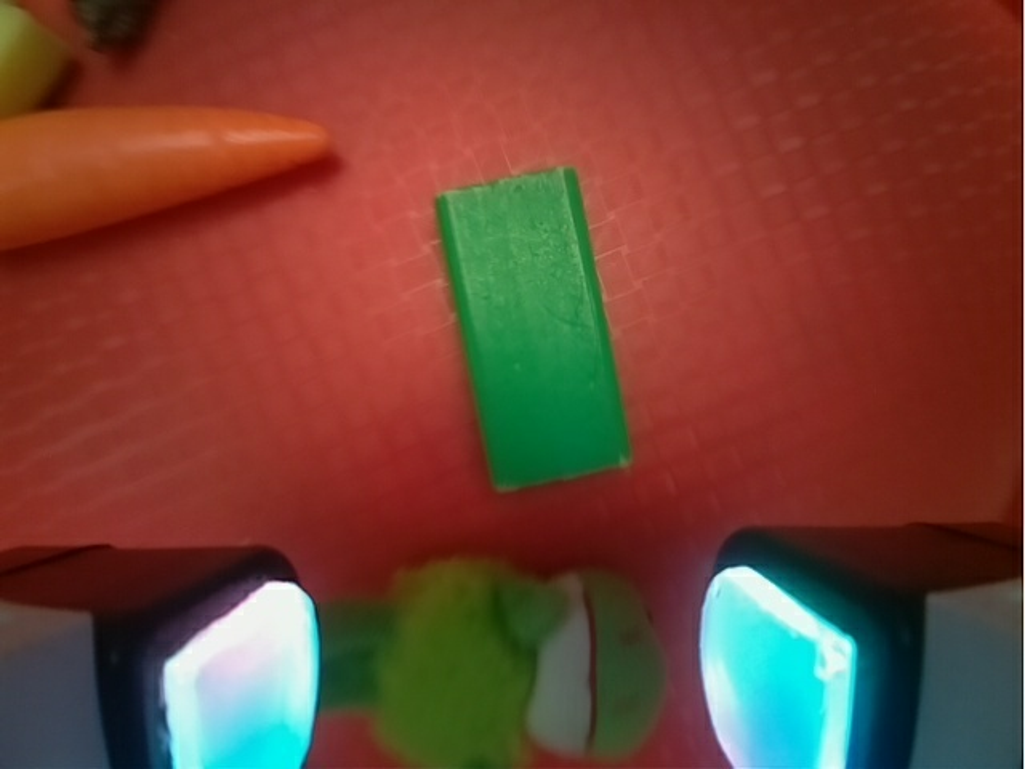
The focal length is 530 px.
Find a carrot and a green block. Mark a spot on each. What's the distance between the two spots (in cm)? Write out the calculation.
Carrot: pixel (143, 162), depth ≈ 10.2 cm
Green block: pixel (529, 327), depth ≈ 10.5 cm
Offset across the image ≈ 8.5 cm
Depth offset = 10.5 - 10.2 = 0.3 cm
Total distance = sqrt(offset across the image^2 + depth offset^2) = sqrt(8.5^2 + 0.3^2) = 8.5 cm
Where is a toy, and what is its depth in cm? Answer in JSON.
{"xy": [513, 665], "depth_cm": 9.3}
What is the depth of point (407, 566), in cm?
12.2
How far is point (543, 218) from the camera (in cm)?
10.4
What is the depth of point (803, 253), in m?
0.116
